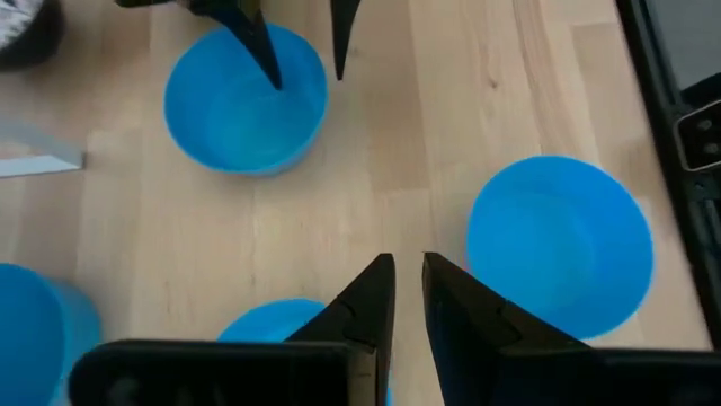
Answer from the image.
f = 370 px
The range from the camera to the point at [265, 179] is twenty-nine centimetres.
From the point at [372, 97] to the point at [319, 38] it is seven centimetres.
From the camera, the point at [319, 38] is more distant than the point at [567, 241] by five centimetres.
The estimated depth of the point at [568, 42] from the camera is thirty-two centimetres.
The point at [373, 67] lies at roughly thirty-one centimetres from the camera.
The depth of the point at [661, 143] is twenty-nine centimetres.
